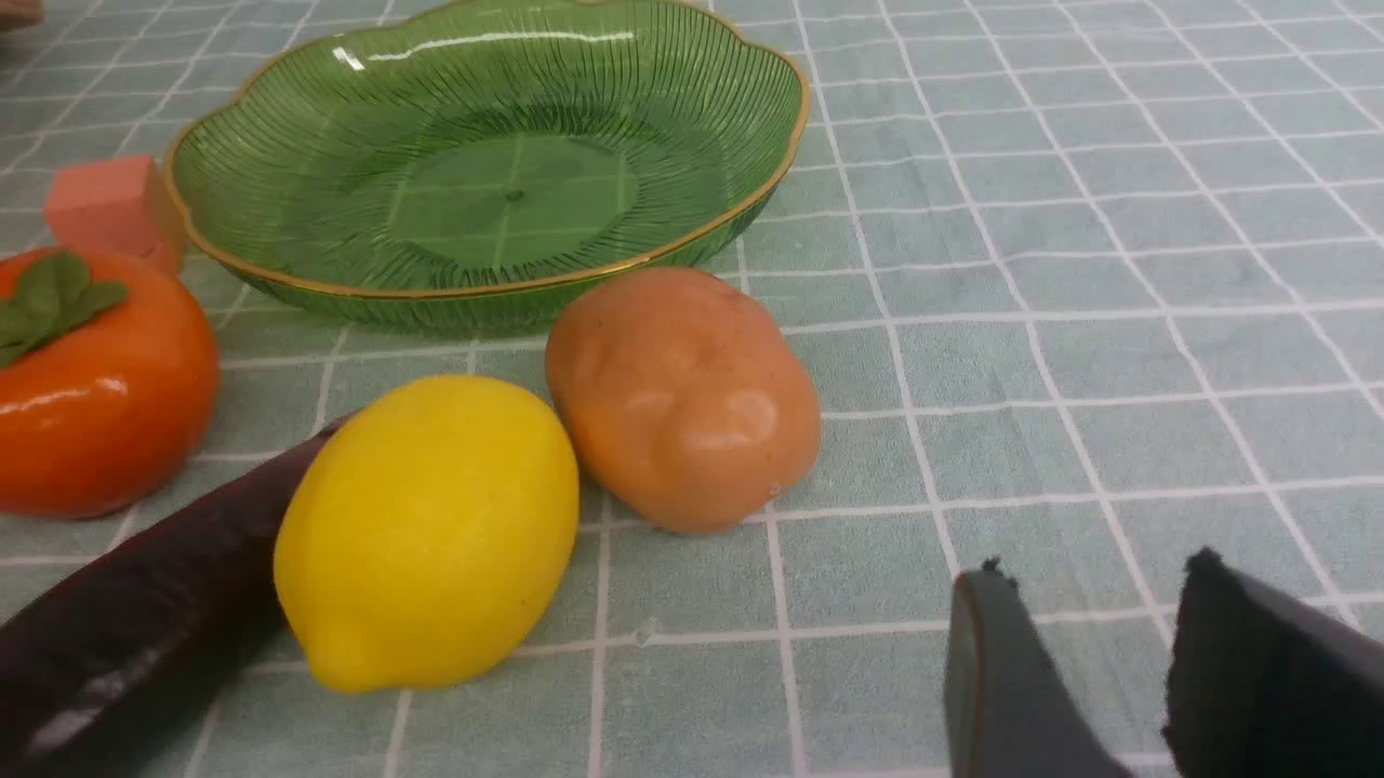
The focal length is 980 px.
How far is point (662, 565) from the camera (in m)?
0.272
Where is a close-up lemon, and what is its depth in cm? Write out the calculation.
Location: (429, 520)
Opposite edges: (416, 381), (436, 686)
Span in pixels = sqrt((436 - 416)^2 + (686 - 381)^2) = 306 px
Actual span ≈ 7.3 cm
Depth = focal length * actual span / span in pixels = 980 * 7.3 / 306 = 23.4 cm
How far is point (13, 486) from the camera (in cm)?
26.1
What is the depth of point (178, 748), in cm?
23.9
